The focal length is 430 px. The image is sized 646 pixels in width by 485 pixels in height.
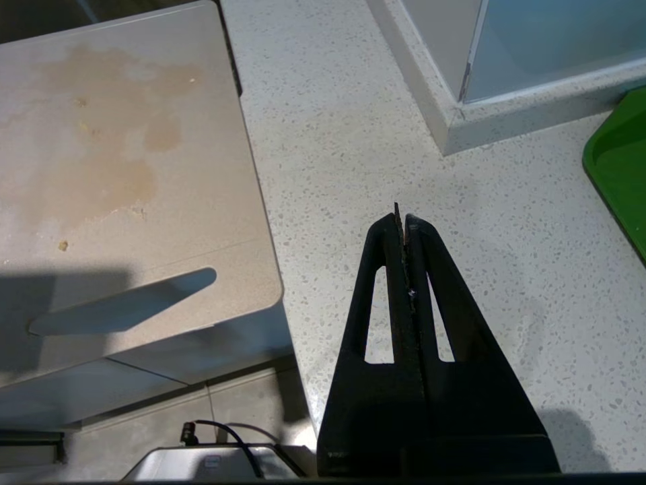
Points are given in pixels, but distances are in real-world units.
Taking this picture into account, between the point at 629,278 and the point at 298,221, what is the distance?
10.65 inches

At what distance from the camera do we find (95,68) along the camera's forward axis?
1.550ft

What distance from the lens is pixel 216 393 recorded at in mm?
1151

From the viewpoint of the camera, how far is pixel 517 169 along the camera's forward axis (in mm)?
375

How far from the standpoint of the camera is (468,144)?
38.5 centimetres

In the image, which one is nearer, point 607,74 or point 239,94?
point 607,74

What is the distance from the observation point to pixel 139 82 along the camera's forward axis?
1.501 feet

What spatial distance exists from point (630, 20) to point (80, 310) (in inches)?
19.79

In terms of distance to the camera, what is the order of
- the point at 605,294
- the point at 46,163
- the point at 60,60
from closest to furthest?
the point at 605,294
the point at 46,163
the point at 60,60

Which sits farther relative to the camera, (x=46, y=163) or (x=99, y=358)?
(x=46, y=163)

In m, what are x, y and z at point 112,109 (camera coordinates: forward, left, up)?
(0.445, 0.205, 0.131)

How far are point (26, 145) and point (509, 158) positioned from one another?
0.452 meters

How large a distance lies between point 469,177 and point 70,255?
34.6cm

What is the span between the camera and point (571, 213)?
0.350m

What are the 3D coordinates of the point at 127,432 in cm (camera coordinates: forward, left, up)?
(113.3, 48.9, -47.6)

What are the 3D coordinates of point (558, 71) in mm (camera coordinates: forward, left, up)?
(363, -206, 151)

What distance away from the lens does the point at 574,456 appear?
0.274 meters

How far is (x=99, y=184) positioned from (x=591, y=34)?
1.451 feet

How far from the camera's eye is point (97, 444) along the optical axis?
112.8 cm

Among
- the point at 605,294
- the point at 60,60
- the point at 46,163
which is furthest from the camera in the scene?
the point at 60,60

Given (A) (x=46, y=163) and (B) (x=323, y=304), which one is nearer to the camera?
(B) (x=323, y=304)

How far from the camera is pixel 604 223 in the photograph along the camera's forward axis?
0.343m

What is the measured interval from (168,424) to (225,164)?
947 millimetres
